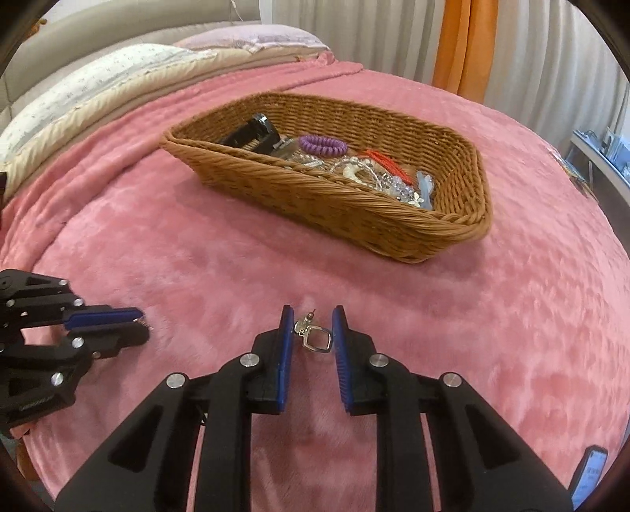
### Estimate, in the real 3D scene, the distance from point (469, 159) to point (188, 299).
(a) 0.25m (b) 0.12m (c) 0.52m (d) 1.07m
(a)

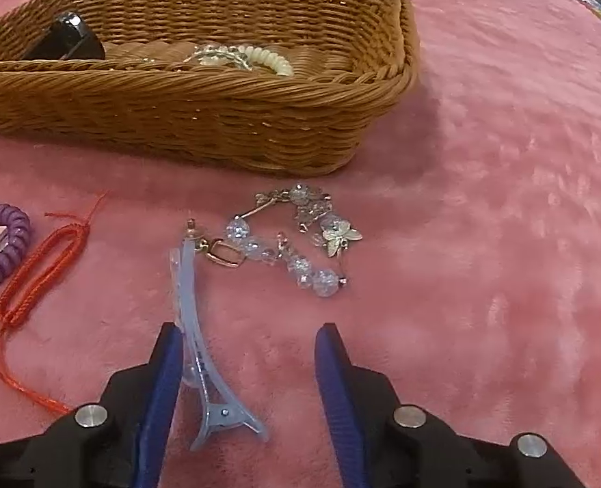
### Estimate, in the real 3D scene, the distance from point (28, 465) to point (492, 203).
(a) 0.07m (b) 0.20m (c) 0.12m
(b)

